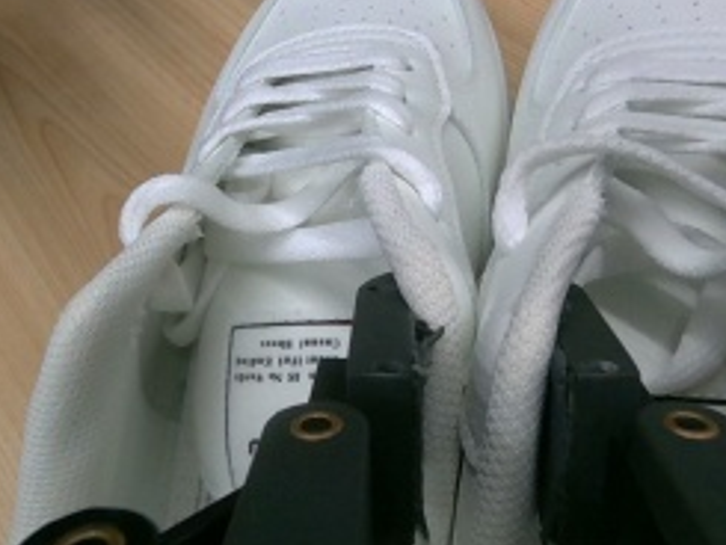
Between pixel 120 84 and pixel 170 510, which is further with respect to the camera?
pixel 120 84

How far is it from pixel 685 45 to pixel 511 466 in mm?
122

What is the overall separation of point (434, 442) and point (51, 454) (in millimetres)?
57

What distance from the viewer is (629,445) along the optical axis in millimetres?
72

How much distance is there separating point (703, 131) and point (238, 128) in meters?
0.106

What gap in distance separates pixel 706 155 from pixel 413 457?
8.8cm

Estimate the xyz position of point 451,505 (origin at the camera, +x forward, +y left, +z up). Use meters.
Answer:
(0.095, -0.013, -0.035)

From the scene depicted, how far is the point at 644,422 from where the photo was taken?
70 mm

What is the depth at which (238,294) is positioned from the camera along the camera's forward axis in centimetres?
14.8

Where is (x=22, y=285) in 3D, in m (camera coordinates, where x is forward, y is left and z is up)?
(0.253, 0.128, -0.005)

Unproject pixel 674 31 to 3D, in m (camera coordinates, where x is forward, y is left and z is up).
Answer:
(0.160, -0.080, 0.062)

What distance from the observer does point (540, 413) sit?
0.086 metres

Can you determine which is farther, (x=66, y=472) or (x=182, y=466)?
(x=182, y=466)

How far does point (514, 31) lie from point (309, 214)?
15.0cm

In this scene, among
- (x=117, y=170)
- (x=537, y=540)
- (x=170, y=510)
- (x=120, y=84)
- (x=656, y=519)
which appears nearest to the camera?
(x=656, y=519)

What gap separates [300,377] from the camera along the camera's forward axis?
0.439 feet

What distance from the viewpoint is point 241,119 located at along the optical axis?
165 mm

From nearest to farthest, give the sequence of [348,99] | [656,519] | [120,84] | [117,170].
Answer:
[656,519] → [348,99] → [117,170] → [120,84]

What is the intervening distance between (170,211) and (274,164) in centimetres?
3.2

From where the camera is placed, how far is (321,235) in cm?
14.3

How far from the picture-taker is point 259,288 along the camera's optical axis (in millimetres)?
147

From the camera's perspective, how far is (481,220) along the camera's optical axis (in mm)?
163

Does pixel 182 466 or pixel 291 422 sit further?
pixel 182 466
